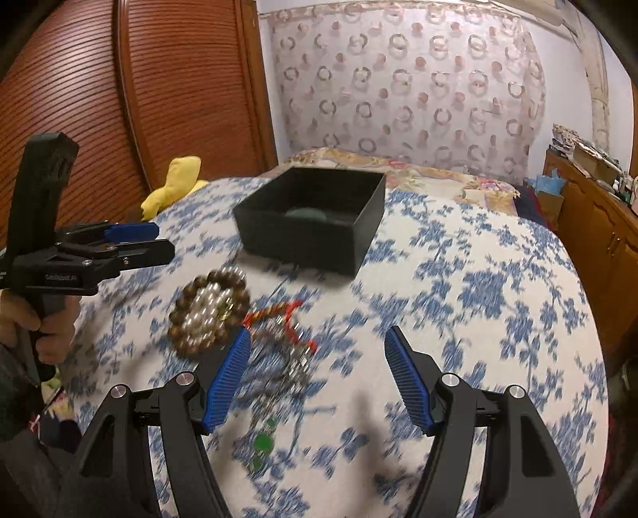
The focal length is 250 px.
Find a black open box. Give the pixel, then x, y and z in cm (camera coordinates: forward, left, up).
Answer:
(303, 239), at (21.7, 1.3, 2.6)

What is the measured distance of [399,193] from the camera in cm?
34.7

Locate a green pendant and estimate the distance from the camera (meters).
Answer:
(263, 442), 0.121 meters

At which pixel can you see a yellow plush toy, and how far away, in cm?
(175, 183), 59.7 cm

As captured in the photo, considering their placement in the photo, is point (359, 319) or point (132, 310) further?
point (132, 310)

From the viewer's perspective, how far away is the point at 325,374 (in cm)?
15.6

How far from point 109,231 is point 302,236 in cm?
19.4

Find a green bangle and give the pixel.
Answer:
(306, 213)

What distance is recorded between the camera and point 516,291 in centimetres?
18.2

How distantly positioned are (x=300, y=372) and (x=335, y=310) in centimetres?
6.2

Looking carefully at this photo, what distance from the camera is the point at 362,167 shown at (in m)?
1.25

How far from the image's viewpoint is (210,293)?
0.627 ft

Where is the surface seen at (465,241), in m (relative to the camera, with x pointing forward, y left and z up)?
(0.249, -0.173, 0.032)

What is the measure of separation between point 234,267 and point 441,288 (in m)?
0.21

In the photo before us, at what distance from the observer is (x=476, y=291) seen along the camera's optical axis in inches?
7.55

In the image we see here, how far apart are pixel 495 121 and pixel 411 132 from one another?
0.74 m

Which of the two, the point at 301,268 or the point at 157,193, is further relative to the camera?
the point at 157,193

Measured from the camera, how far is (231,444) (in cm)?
11.9

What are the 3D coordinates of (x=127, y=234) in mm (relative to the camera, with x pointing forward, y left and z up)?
(190, 189, 34)

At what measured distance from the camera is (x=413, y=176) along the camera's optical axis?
3.702 ft
